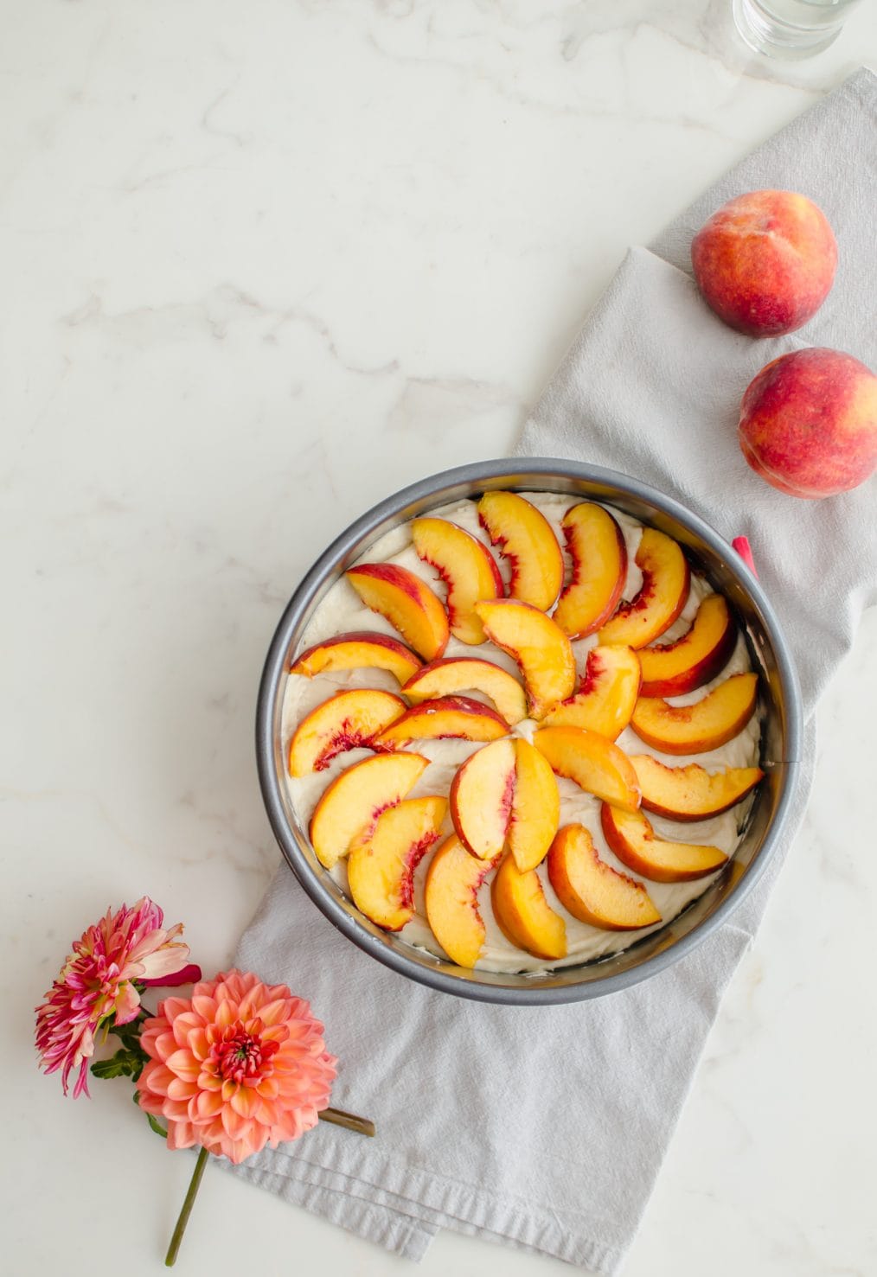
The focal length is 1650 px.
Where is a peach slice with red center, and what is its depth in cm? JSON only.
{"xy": [592, 570], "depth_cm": 78.3}
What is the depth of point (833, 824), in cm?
82.0
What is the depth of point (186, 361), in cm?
84.8
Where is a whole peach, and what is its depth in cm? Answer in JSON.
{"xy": [764, 262], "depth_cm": 77.7}
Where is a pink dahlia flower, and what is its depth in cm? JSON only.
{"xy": [233, 1065], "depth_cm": 73.6}
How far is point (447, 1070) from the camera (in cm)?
79.2
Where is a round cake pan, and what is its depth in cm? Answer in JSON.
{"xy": [772, 733], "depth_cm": 77.3}
